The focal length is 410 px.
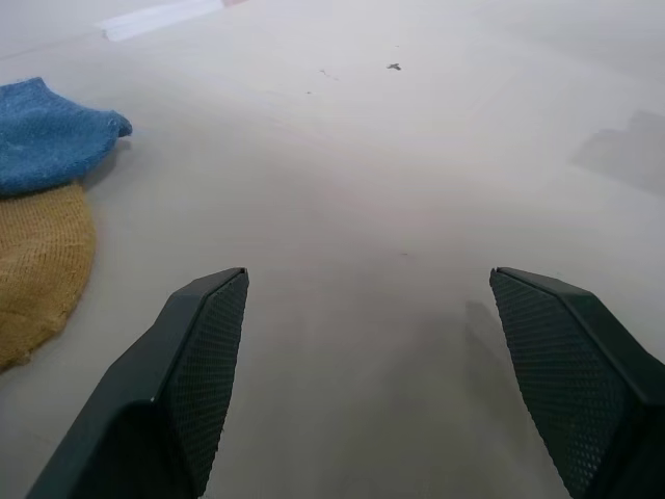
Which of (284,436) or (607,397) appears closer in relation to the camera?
(607,397)

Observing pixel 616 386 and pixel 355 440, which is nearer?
pixel 616 386

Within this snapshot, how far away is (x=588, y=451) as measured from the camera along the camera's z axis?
65mm

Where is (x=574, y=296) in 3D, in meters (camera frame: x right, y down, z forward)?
(0.045, 0.009, 0.075)

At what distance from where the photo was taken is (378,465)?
8.5 cm

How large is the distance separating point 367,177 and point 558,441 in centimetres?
10.7

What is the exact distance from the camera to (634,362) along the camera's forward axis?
6.1cm

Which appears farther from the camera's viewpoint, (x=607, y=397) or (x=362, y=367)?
(x=362, y=367)

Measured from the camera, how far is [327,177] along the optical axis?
156 mm

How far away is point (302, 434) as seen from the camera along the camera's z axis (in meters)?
0.089

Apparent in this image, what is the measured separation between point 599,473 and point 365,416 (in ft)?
0.150

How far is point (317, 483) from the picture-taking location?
0.083m

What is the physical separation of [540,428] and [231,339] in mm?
64

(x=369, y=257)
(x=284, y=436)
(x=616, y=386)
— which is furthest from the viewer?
(x=369, y=257)

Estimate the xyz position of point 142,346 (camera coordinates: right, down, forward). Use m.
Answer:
(-0.030, 0.015, 0.065)

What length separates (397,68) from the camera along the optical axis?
0.707ft

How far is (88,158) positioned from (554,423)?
0.171 metres

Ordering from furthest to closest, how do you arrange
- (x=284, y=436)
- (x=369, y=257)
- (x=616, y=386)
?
(x=369, y=257), (x=284, y=436), (x=616, y=386)

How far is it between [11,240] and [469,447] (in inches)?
5.69

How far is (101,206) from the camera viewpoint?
152 millimetres

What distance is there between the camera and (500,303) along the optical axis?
0.330ft

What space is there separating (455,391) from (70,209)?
0.454 ft

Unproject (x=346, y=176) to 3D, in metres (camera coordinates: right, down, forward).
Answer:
(0.005, -0.028, 0.156)
